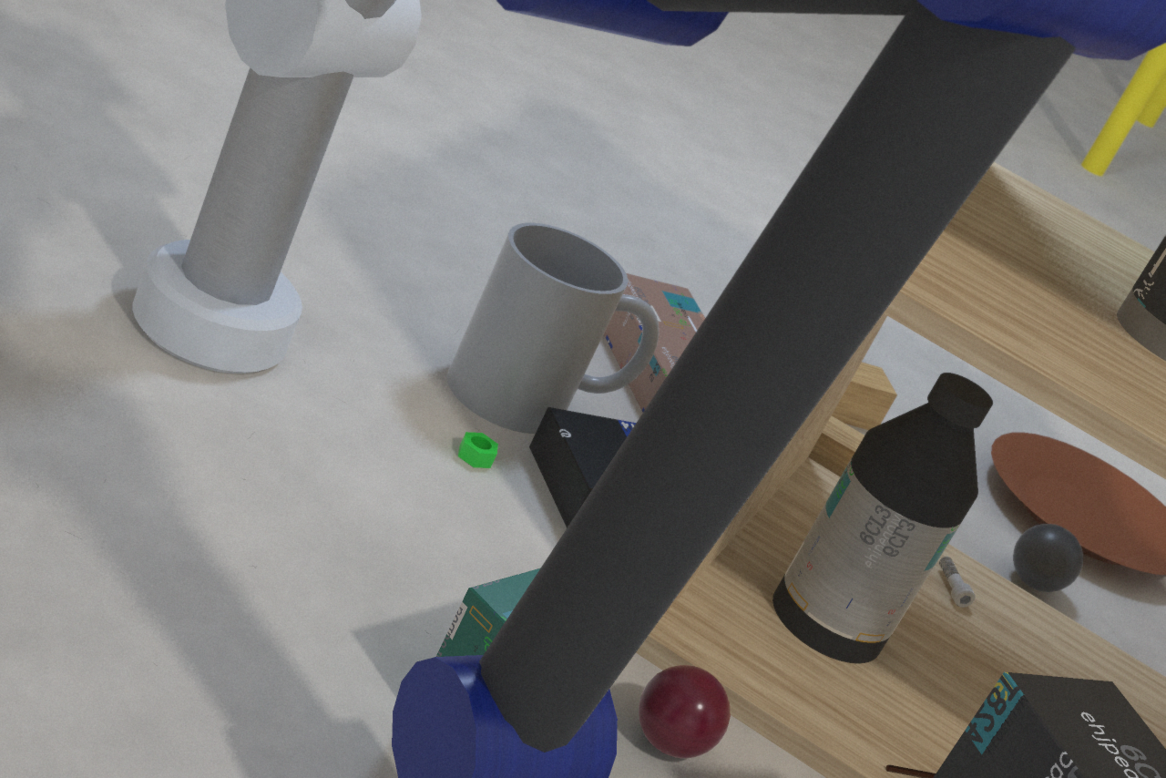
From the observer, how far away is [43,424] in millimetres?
862

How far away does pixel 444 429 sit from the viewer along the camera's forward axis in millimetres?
1009

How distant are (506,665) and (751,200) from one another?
961 mm

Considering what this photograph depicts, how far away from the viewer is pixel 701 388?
0.545m

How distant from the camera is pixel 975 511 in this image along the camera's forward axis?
119.7cm

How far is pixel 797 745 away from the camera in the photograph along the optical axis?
88.0 centimetres

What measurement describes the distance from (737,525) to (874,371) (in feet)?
0.954

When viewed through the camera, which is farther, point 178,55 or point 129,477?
point 178,55

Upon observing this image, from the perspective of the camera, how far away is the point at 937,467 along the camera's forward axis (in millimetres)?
900

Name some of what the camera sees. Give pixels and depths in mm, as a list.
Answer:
- nut (477, 450): 984 mm
- mug (544, 328): 1006 mm

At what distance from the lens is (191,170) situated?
115.2 centimetres

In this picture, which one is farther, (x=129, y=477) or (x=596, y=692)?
(x=129, y=477)

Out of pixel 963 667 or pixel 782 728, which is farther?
pixel 963 667

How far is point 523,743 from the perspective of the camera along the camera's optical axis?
62.7 cm

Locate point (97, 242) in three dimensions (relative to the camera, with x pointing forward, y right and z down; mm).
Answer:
(1028, -277, -83)

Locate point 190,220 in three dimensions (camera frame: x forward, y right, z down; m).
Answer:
(1.095, -0.238, -0.102)

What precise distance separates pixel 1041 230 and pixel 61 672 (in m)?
0.546

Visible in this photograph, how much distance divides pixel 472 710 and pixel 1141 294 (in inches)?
16.79
